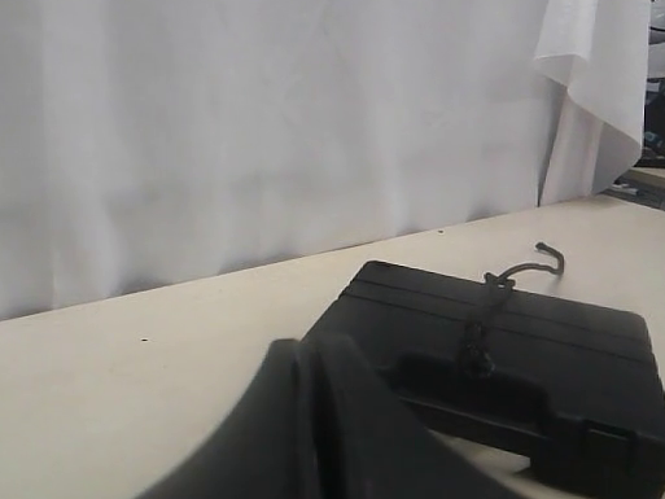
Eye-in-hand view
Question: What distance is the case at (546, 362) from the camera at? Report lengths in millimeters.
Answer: The camera is 505 millimeters from the case at (546, 362).

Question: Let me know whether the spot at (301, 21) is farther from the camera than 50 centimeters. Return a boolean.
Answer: True

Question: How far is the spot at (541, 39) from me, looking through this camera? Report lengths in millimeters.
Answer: 1009 millimeters.

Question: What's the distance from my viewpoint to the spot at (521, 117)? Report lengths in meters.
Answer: Its depth is about 1.079 meters.

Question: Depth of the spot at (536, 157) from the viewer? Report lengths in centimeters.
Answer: It's 114.0 centimeters away.

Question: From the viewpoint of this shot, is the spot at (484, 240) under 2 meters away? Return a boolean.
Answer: True

